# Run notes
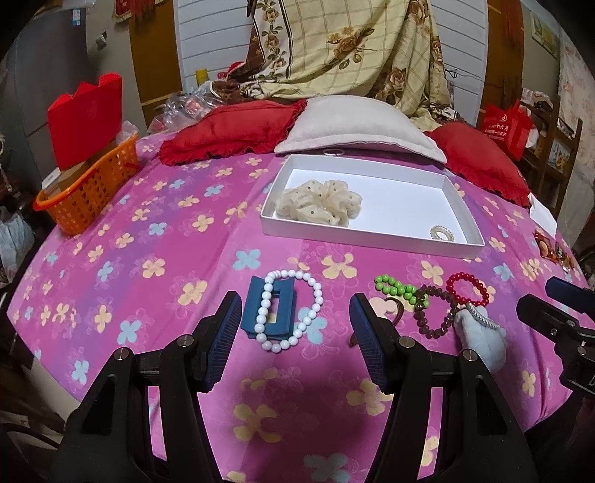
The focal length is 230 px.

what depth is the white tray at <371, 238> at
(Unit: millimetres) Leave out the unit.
287
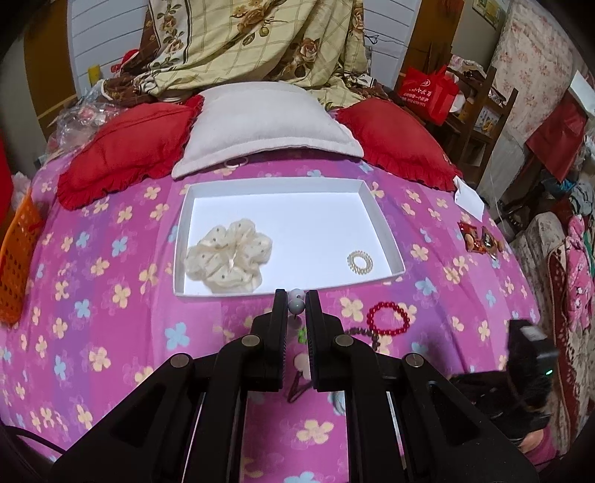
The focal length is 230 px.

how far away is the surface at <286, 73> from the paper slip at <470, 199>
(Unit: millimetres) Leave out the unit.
840
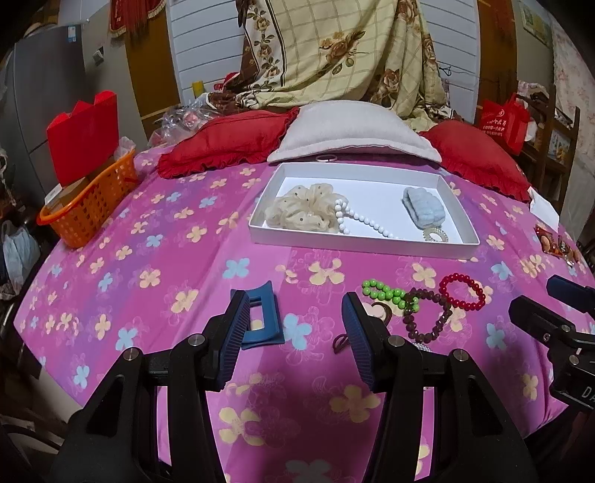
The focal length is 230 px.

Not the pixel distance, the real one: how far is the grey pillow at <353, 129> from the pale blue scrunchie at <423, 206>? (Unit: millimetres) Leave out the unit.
268
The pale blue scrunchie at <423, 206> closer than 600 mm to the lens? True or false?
True.
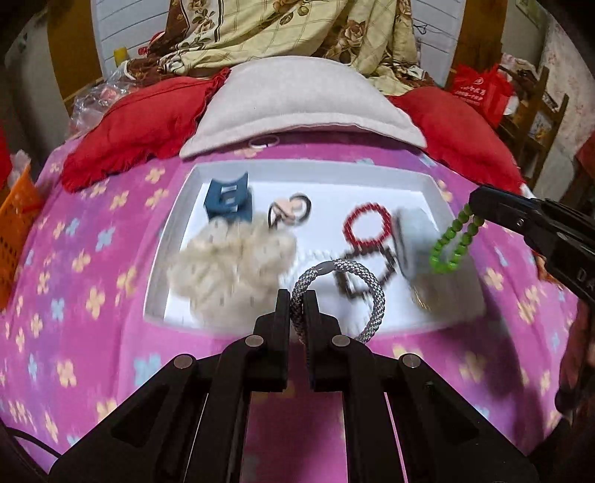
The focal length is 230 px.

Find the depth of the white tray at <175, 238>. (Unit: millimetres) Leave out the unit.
230
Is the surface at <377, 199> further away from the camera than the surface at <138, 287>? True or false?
True.
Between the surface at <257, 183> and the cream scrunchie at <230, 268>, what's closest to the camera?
cream scrunchie at <230, 268>
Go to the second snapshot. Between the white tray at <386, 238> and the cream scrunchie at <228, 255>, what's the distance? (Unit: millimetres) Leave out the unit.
258
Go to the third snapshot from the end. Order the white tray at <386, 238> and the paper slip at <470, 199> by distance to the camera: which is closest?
white tray
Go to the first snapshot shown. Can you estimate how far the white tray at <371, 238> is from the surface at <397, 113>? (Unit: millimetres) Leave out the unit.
441
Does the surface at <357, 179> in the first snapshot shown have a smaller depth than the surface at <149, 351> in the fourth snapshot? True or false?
False.
